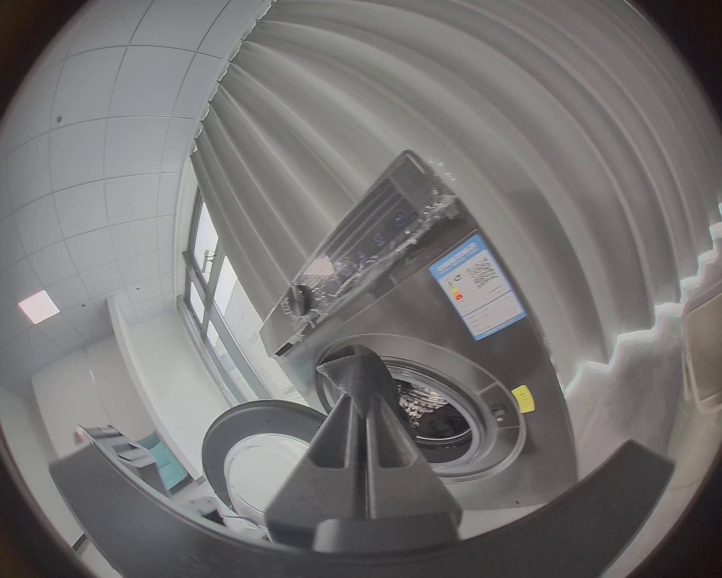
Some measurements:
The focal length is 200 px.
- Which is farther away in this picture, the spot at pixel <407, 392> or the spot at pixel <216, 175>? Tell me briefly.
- The spot at pixel <216, 175> lies farther out.
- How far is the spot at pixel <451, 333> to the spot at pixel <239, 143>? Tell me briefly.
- roughly 146.0 cm
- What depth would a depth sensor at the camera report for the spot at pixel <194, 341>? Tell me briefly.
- 284.2 cm or so.
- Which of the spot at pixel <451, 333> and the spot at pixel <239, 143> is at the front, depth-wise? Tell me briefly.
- That would be the spot at pixel <451, 333>.
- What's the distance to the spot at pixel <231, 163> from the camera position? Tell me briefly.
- 98.2 cm from the camera.
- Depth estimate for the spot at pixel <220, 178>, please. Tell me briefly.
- 107.0 cm or so.
